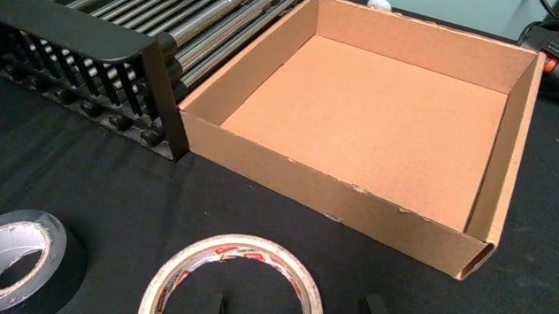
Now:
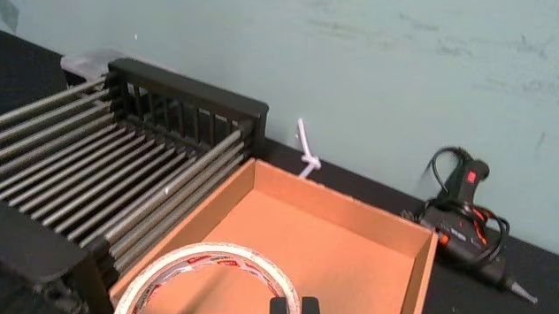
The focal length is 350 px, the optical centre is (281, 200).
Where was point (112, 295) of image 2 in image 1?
[183, 109]
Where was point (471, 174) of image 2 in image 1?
out of view
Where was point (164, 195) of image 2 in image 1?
[228, 4]
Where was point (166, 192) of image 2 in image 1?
[229, 1]
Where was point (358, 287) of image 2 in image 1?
[443, 120]
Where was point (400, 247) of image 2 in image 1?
[491, 81]
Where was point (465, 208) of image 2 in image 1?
out of view
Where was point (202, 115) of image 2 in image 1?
out of view
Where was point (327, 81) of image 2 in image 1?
out of view
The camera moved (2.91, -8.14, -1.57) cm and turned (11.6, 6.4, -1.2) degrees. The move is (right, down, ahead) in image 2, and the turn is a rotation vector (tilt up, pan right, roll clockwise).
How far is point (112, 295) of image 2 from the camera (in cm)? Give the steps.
Match in image 1: (183, 109)
Lens distortion: small
With the camera's turn undone = (183, 109) rotated by (-11.6, -6.4, 1.2) degrees = (144, 177)
Disparity in y = 177 − 295 = -118 px
Pixels from centre = 177 − 200 = -23 px
Depth = (focal length × move down − pixels from centre × move ahead) ÷ disparity = (350 × (-8.14) − (-23) × (-1.57)) ÷ (-118) = (-2849 − 36.11) ÷ (-118) = -2885.11 ÷ (-118) = 24.5 cm
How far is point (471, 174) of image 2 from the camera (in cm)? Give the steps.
Match in image 1: out of view, so can't triangulate
Depth by eye ≈ 34.8 cm
